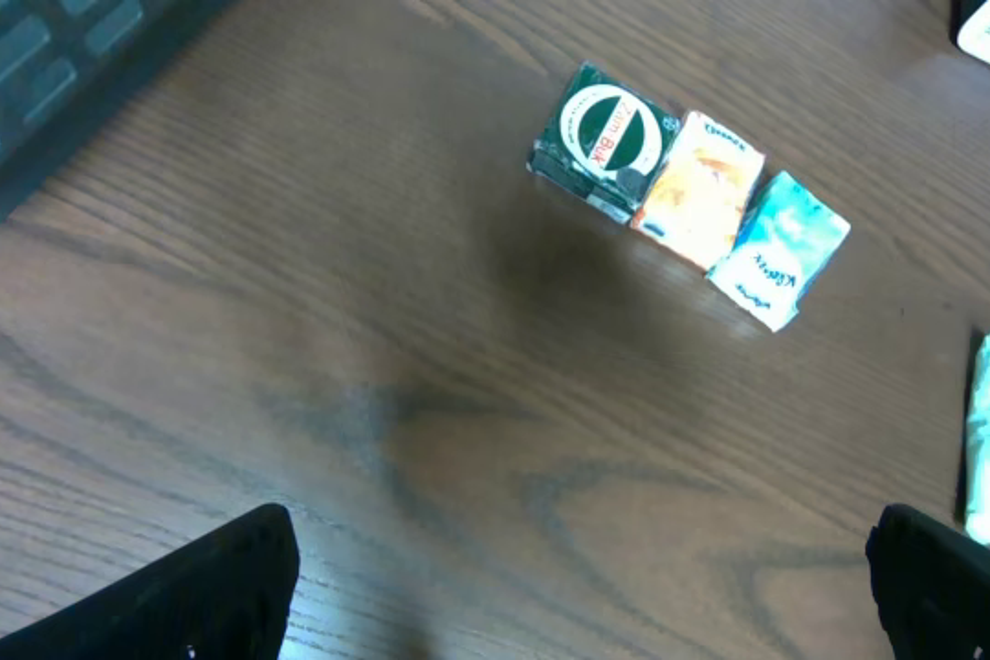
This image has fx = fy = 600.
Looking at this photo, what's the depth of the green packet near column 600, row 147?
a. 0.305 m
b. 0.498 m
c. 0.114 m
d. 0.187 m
a. 0.305 m
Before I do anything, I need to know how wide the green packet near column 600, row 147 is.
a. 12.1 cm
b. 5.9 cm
b. 5.9 cm
